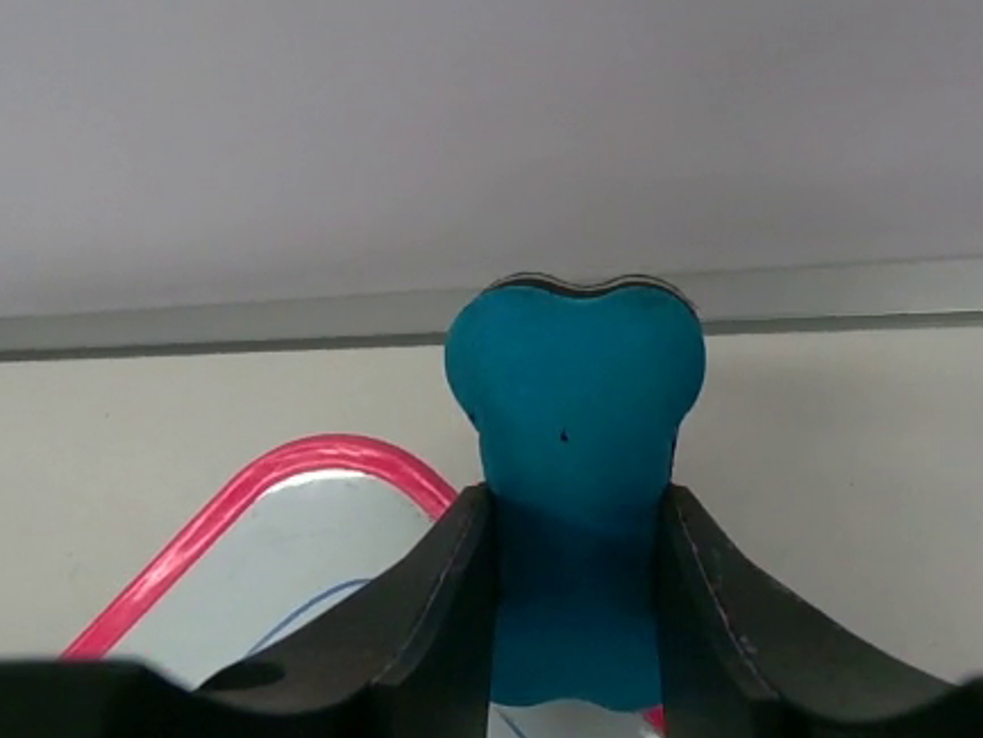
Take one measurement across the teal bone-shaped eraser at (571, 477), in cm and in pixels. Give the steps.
True span ≈ 7.0 cm
Opposite edges: (566, 701), (576, 286)
Apparent span = √((576 - 566)² + (701 - 286)²) = 415 px
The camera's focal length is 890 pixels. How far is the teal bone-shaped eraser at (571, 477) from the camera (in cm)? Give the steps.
Distance from the camera = focal length · true span / apparent span = 890 · 7.0 / 415 = 15.0 cm
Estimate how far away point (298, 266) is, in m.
0.400
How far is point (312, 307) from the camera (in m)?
0.433
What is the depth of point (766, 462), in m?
0.327
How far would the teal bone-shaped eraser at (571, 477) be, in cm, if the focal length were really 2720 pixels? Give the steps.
Distance from the camera = focal length · true span / apparent span = 2720 · 7.0 / 415 = 45.9 cm
